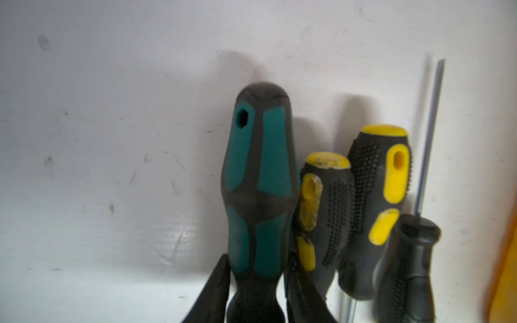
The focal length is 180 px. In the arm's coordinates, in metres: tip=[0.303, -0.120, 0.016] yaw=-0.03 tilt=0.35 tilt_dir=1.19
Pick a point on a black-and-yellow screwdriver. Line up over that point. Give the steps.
Black-and-yellow screwdriver: pixel (379, 155)
Spot straight below the gripper: (257, 260)
Offset right in the image ≈ 0.049 m
Offset up in the image ≈ 0.054 m
Image right, in the arm's axes = (cos(yaw), sin(yaw)) = (cos(-0.03), sin(-0.03)) = (1.000, -0.030)
Image up, in the arm's axes = (-sin(yaw), cos(yaw)) = (0.030, 1.000)
Move = offset right × image right + offset up × image up = 0.049 × (1.000, -0.030) + 0.054 × (0.030, 1.000) = (0.051, 0.053) m
New position = tip + move = (0.303, -0.120) + (0.051, 0.053) = (0.354, -0.067) m
Distance to move = √(0.051² + 0.053²) = 0.074 m
Lined up before moving (within 0.02 m)? 0.074 ≥ 0.02, so no
